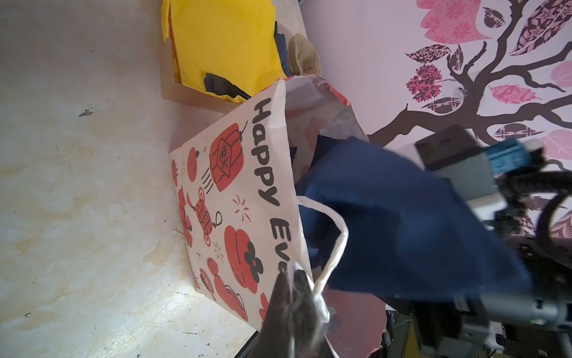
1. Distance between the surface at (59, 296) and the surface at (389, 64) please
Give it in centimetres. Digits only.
76.7
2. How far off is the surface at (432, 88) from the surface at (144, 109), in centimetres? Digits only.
65.1
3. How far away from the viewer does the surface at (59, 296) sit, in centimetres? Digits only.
21.6
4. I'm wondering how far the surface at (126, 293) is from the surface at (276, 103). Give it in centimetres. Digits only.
30.3
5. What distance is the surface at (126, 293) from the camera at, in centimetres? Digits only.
25.5
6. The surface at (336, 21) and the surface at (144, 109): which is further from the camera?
surface at (336, 21)
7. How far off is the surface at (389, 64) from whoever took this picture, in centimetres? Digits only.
57.5
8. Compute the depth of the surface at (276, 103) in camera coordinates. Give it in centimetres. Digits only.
12.8
